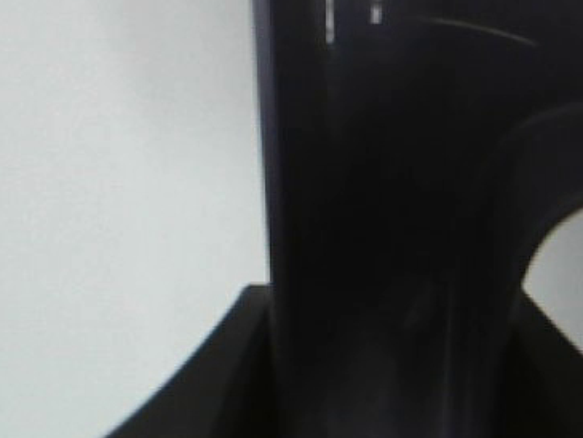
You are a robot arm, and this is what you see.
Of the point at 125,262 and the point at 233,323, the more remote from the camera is the point at 125,262.
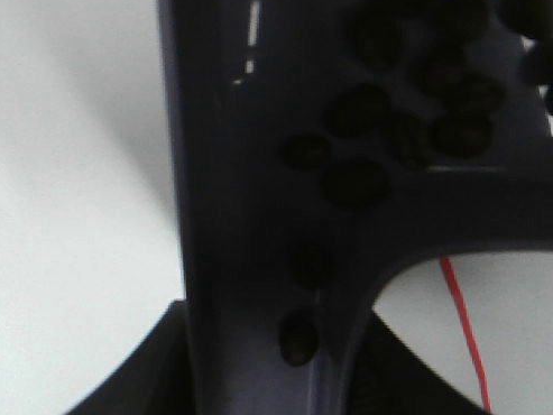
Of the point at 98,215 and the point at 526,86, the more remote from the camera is the point at 98,215.
